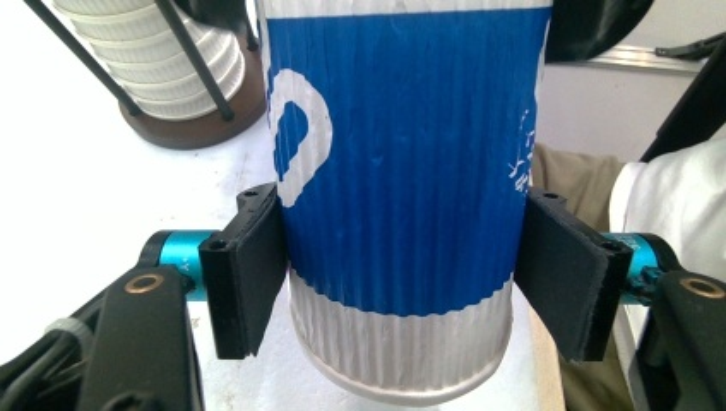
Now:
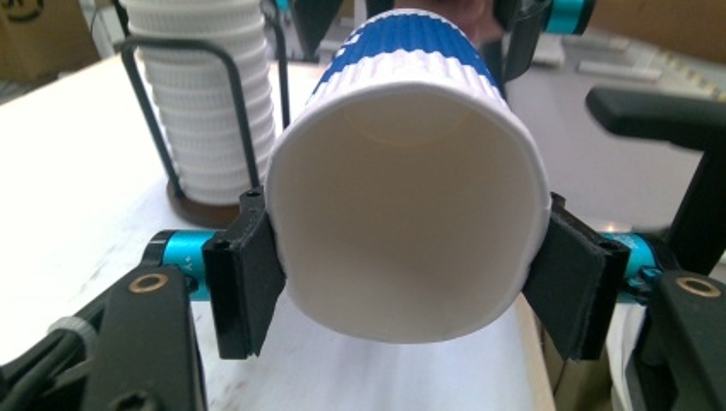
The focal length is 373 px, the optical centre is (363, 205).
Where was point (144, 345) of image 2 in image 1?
on the gripper
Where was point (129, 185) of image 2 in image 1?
[79, 103]
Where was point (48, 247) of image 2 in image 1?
[16, 191]
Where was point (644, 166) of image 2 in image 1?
out of view
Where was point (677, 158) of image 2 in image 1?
out of view
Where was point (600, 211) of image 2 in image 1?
hidden
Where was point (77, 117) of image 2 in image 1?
out of view
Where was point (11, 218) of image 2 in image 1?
out of view
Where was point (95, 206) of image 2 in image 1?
[49, 135]
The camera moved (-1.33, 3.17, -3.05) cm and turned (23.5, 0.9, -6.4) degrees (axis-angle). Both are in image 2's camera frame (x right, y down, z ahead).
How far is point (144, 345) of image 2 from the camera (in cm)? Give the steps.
Same point in image 1: it moves with the camera, so can't triangulate
Estimated depth ~ 5.3 cm
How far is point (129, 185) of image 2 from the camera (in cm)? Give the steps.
Same point in image 1: (79, 103)
Lens distortion: small
With the camera's turn undone = (79, 103) rotated by (-23.5, -0.9, 6.4) degrees = (86, 228)
Shift in x = 86 - 129 = -43 px
Pixels from centre = 86 - 363 = -277 px
Depth = (focal length * move right - pixels from centre * move ahead) / shift = (373 * (-1.33) - (-277) * (-3.05)) / (-43) = (-496.09 - 844.85) / (-43) = -1340.94 / (-43) = 31.2 cm
